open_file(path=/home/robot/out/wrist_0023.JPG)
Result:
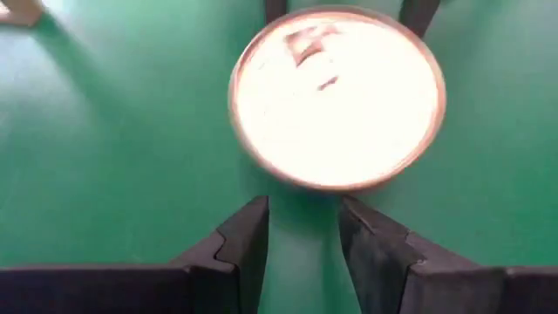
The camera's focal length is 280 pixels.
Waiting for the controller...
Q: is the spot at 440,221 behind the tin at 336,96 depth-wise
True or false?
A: true
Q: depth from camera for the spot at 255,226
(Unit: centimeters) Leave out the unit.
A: 7.7
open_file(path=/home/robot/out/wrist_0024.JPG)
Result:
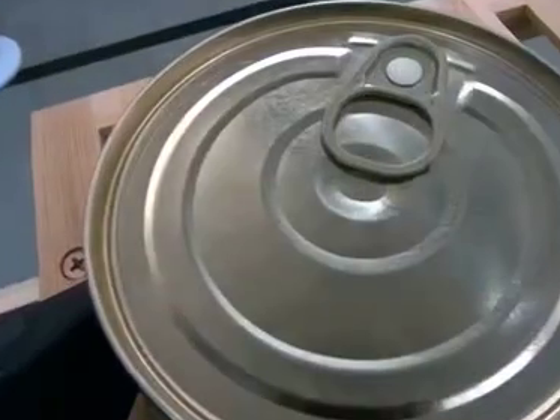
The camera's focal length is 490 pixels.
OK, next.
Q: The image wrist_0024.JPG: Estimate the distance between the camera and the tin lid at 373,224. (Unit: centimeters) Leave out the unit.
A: 7.9
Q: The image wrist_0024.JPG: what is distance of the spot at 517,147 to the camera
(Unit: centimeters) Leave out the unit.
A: 8.3
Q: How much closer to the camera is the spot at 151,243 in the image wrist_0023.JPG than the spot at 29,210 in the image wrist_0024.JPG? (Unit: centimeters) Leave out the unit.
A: 123.4
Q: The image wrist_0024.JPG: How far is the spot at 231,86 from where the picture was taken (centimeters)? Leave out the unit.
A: 9.3
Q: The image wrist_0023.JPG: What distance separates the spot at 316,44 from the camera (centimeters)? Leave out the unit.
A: 12.1
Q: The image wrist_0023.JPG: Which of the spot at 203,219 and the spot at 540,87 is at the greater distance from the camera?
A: spot at 540,87
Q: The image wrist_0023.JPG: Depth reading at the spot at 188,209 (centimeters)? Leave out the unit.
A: 14.5
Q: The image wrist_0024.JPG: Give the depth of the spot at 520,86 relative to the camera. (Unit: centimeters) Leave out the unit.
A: 9.0
